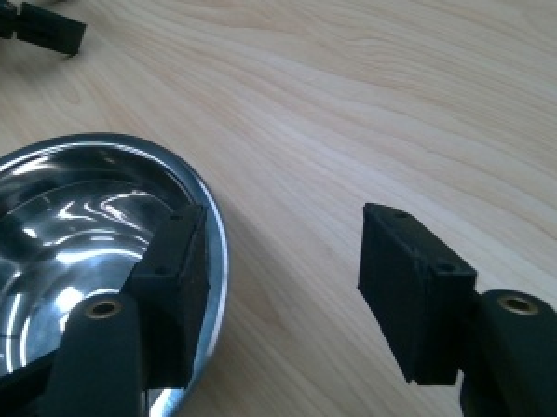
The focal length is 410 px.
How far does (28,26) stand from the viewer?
0.807 feet

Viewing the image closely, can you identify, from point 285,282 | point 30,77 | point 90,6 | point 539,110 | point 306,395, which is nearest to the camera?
point 306,395

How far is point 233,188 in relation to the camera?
201 mm

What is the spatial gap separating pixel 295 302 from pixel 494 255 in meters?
0.084

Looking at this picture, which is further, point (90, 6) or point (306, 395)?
point (90, 6)

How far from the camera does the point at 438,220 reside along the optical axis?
183 mm

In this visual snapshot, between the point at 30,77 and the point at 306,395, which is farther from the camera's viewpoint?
the point at 30,77

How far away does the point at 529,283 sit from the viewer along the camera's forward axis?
16.6cm

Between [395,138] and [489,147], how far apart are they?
0.043 meters

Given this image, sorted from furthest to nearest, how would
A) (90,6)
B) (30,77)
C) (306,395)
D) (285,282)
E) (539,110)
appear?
(90,6)
(30,77)
(539,110)
(285,282)
(306,395)

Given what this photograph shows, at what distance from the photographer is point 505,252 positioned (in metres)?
0.173

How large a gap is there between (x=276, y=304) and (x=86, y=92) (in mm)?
188

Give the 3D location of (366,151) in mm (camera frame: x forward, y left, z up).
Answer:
(206, -44, 29)

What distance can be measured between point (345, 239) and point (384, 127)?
0.226 feet

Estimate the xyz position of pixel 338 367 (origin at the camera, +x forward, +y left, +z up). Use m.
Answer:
(0.154, -0.022, -0.060)

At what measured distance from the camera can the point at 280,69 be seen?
0.804 feet

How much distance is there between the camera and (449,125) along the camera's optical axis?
21.1 centimetres

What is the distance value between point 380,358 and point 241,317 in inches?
2.21

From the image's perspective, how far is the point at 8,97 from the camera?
25.7cm

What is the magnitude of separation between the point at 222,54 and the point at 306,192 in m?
0.121

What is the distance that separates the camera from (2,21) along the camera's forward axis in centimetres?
23.4

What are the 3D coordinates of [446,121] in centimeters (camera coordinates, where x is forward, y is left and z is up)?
(21.3, -8.5, 4.4)

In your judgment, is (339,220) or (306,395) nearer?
(306,395)
